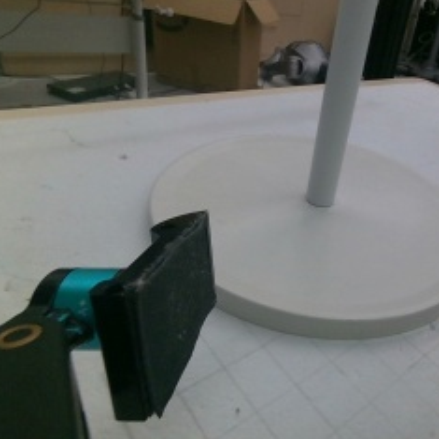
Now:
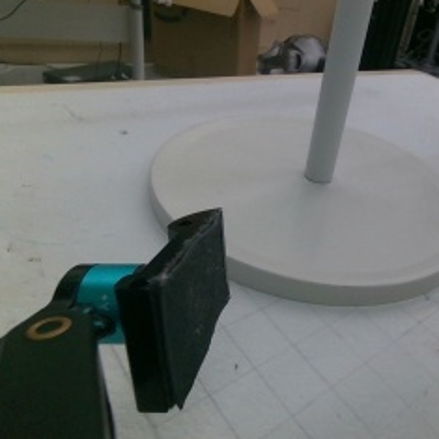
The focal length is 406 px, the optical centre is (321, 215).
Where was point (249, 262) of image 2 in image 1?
[250, 297]
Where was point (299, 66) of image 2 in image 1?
[301, 72]
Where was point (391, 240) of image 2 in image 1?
[394, 266]
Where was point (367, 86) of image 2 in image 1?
[369, 98]
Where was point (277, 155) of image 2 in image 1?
[278, 178]
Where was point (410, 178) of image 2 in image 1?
[413, 197]
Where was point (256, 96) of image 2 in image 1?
[257, 112]
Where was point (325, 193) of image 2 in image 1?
[327, 218]
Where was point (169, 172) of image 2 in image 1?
[168, 201]
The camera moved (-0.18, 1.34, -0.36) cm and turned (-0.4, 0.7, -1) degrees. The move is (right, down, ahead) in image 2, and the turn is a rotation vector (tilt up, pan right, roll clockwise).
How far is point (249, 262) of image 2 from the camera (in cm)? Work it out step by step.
In image 1: (250, 297)
Lens distortion: small
With the camera's turn undone = (250, 297) rotated by (0.4, -0.7, 1) degrees = (244, 293)
Disparity in y = 293 - 262 = 31 px
Pixels from centre = 293 - 215 = 78 px
Depth = (focal length * move down - pixels from centre * move ahead) / disparity = (406 * 1.34 - 78 * (-0.36)) / 31 = (544.04 - (-28.08)) / 31 = 572.12 / 31 = 18.5 cm
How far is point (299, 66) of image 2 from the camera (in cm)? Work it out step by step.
In image 1: (301, 72)
Lens distortion: small
With the camera's turn undone = (301, 72) rotated by (0.4, -0.7, 1) degrees = (299, 68)
Disparity in y = 68 - 66 = 2 px, too small to triangulate
Depth by eye ~ 248.2 cm
